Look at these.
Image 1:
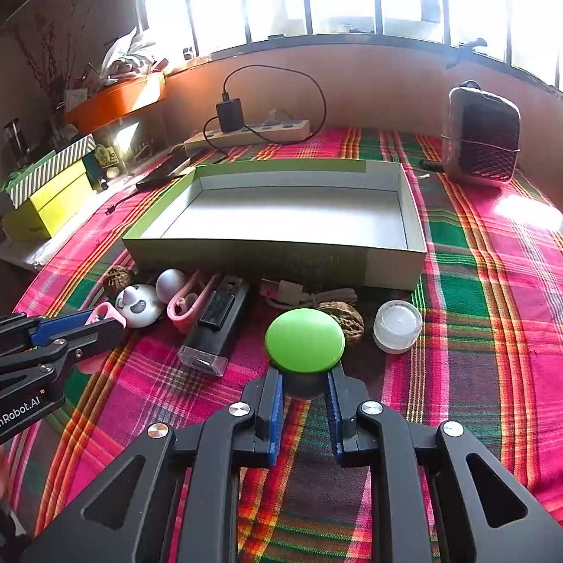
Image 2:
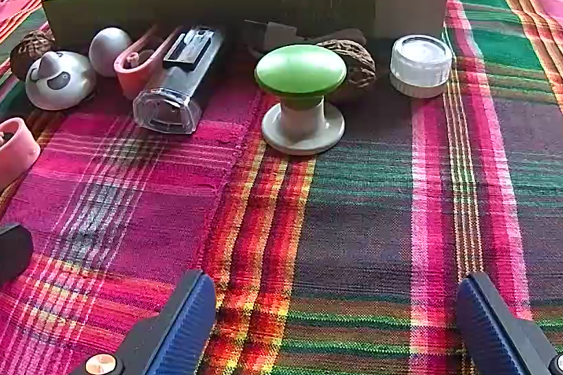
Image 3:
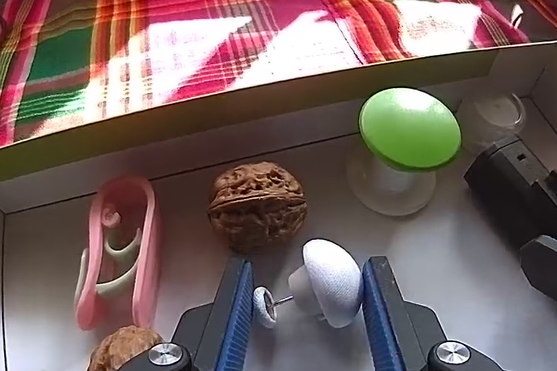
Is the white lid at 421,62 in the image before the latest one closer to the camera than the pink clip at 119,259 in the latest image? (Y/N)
N.
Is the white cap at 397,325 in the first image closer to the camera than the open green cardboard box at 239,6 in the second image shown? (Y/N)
Y.
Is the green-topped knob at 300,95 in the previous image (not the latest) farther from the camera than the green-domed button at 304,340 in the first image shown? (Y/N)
Y.
